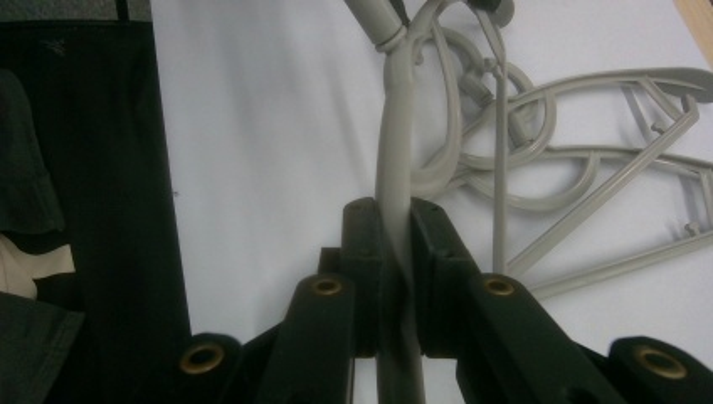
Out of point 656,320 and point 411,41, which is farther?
point 656,320

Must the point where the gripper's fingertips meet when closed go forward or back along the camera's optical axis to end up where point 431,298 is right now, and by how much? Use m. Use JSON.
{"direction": "back", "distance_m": 0.035}

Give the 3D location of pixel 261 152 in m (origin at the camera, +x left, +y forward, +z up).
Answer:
(0.062, 0.242, 0.033)

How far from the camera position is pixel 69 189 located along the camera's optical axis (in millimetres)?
262

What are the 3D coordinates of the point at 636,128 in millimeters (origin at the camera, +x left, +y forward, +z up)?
(-244, 315, 64)

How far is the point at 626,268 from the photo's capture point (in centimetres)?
26.7

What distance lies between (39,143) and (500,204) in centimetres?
33.7

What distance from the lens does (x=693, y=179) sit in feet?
1.018

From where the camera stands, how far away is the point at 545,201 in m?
0.266

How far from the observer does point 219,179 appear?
0.231 meters

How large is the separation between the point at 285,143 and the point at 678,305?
31.2 cm

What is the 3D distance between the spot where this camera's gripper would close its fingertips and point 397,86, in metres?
0.049

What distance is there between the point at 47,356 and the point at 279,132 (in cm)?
20.6

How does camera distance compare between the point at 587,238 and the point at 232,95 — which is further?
the point at 587,238

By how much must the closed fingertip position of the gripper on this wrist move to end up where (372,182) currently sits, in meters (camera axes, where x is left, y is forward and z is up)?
(-0.003, 0.140, 0.020)

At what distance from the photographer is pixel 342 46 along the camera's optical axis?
27.9cm

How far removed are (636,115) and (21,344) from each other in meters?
0.494

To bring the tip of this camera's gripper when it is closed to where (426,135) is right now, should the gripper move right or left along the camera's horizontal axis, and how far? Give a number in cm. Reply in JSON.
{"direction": "right", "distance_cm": 4.3}

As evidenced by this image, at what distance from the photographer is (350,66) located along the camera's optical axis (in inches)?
10.85

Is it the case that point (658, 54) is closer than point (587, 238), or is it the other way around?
point (587, 238)

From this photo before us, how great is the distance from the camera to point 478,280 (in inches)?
2.86

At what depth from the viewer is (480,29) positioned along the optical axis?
1.026ft

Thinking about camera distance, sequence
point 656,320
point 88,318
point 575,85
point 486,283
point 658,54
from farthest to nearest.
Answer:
point 658,54, point 575,85, point 656,320, point 88,318, point 486,283

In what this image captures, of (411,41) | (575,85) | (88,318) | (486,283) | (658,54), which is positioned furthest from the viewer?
(658,54)

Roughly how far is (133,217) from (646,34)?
0.486 m

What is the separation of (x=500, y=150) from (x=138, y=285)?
0.276m

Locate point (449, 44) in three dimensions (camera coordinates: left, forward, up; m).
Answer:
(-0.078, 0.301, 0.130)
